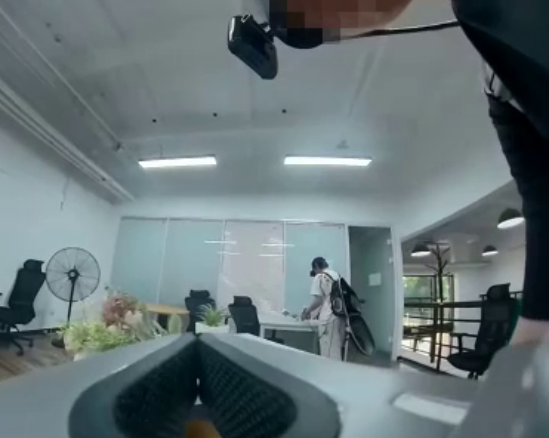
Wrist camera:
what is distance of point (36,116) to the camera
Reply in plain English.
1.47 metres or so.

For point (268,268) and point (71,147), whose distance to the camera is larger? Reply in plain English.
Point (268,268), it's more distant.

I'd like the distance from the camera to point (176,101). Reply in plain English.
Point (176,101) sits about 3.05 metres away.

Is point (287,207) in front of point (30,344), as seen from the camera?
No.

